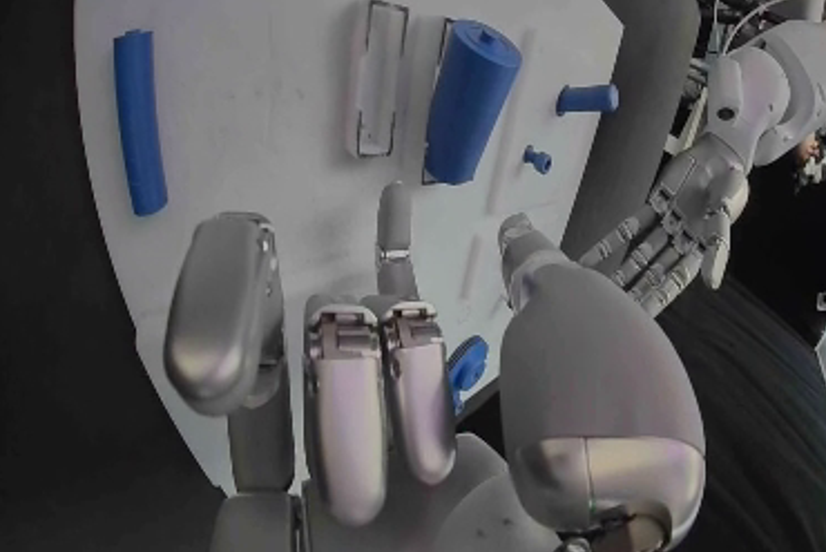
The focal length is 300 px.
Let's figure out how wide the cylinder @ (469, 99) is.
33 mm
